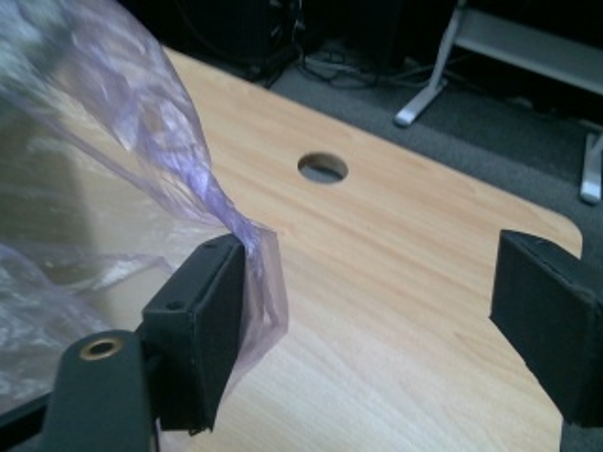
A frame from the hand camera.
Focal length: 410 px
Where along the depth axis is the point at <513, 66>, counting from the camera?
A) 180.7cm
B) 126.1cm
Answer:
A
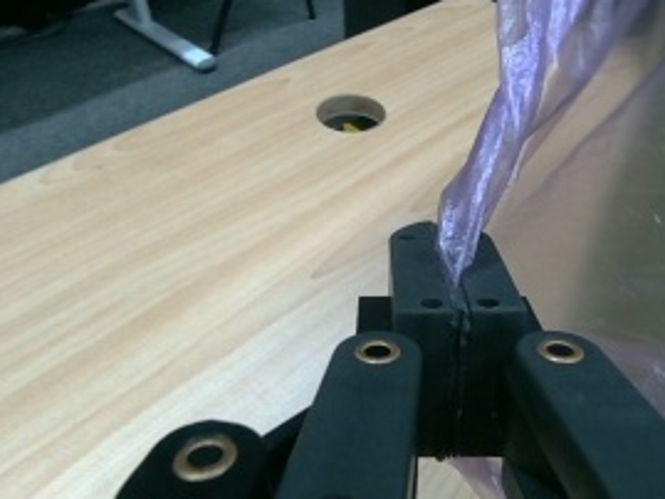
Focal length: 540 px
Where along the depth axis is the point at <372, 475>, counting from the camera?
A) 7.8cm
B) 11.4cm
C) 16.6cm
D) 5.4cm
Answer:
D
